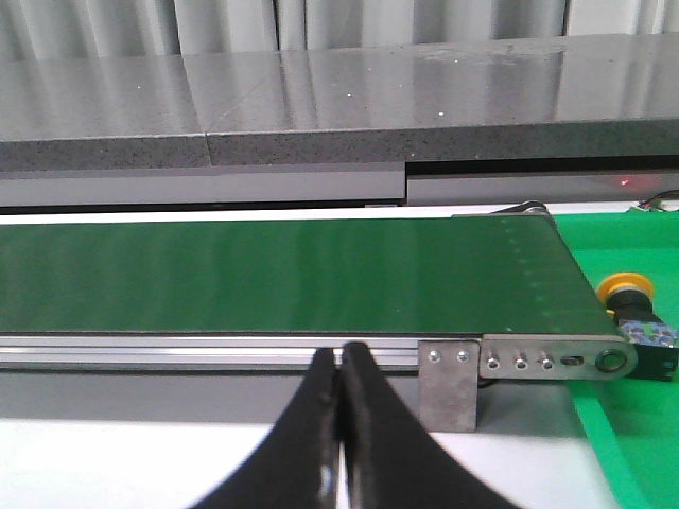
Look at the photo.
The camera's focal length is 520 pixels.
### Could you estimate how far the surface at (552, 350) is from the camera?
Estimated at 28.6 cm.

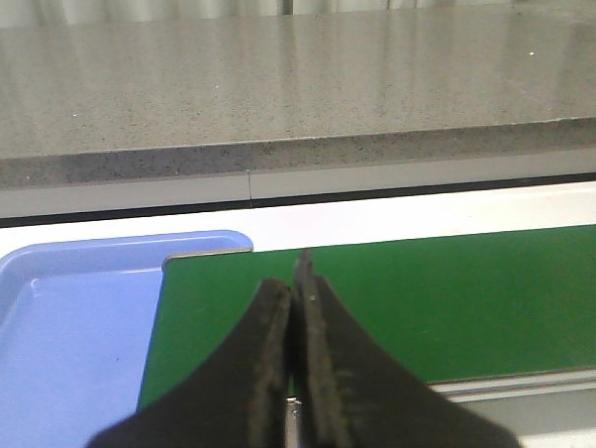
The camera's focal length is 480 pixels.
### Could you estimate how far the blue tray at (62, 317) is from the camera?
Estimated at 47.3 cm.

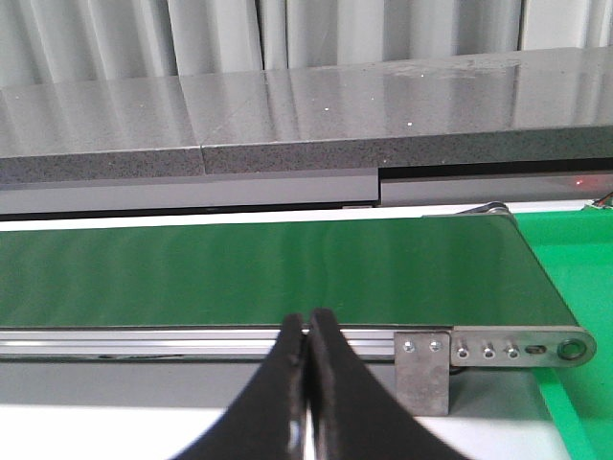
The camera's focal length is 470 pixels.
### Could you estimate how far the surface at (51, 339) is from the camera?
Estimated at 32.8 cm.

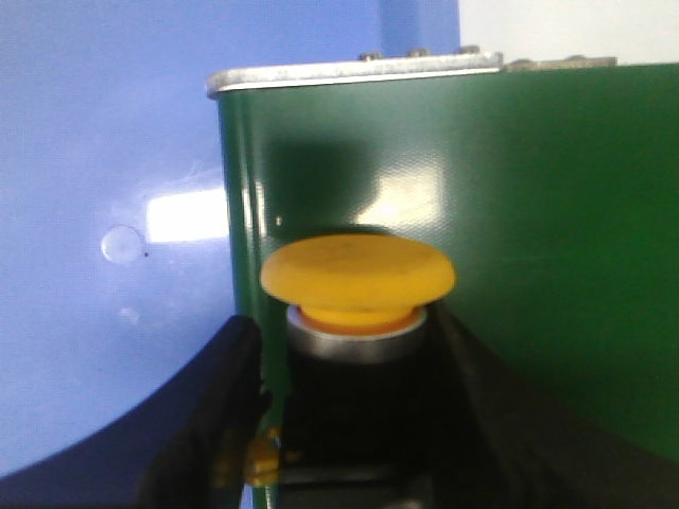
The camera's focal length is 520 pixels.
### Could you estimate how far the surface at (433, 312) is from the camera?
Estimated at 12.0 cm.

